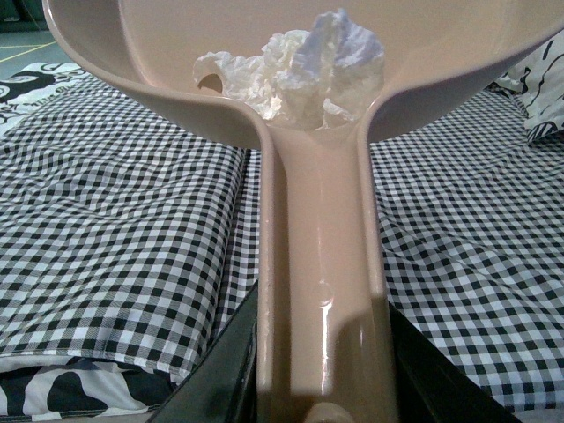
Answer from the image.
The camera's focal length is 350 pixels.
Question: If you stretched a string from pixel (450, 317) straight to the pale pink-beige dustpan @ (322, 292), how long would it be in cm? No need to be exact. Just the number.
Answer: 40

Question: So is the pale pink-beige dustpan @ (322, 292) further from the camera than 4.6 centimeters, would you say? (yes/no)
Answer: Yes

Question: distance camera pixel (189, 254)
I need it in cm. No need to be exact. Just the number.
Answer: 41

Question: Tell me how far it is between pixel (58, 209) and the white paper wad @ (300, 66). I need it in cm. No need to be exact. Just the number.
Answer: 51

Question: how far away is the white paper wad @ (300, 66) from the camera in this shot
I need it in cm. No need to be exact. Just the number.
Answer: 12

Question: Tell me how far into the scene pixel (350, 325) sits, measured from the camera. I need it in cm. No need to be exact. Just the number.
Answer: 8

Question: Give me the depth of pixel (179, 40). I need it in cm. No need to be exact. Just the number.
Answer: 18

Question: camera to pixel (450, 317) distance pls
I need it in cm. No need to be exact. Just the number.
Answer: 42

